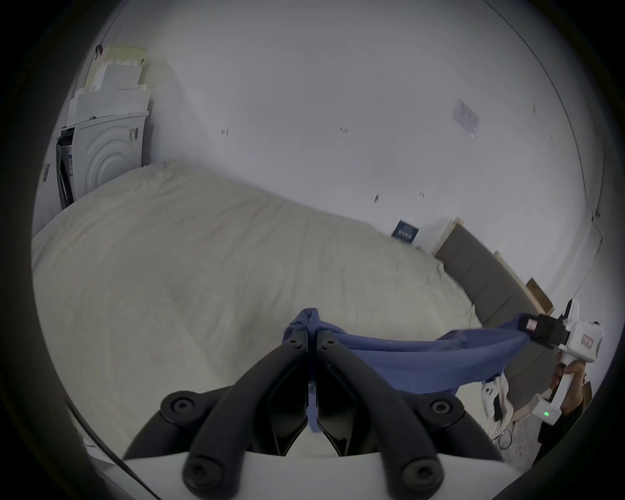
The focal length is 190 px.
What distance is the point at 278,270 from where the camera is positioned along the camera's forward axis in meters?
0.510

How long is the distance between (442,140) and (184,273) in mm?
1366

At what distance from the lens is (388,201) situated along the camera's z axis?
1.048m

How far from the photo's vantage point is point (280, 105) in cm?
77.2

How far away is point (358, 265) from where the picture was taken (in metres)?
0.684

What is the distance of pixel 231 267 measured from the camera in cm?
45.1

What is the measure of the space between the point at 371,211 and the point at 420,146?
1.657 feet

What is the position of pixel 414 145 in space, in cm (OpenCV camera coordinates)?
(58.0, -60.1, 84.6)

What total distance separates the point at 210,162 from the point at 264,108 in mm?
458

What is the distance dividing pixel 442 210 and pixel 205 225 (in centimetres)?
135.2

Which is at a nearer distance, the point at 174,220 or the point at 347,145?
the point at 174,220

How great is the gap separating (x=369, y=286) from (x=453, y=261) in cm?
75.1

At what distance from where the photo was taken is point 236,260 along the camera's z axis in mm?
475

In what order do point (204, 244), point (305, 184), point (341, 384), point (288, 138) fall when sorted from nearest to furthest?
point (341, 384)
point (204, 244)
point (288, 138)
point (305, 184)

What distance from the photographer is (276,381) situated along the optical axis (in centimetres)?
6.1

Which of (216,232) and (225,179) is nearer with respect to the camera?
(216,232)

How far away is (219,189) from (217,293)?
1.991ft

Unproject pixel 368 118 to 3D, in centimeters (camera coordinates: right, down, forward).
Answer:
(29.2, -70.2, 79.1)

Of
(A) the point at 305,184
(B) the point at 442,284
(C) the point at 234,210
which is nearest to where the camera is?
(C) the point at 234,210

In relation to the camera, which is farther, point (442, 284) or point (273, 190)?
point (273, 190)

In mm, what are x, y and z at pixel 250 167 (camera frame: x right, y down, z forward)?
(-360, -478, 960)

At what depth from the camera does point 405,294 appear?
640 mm

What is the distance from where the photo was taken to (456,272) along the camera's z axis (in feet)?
2.862
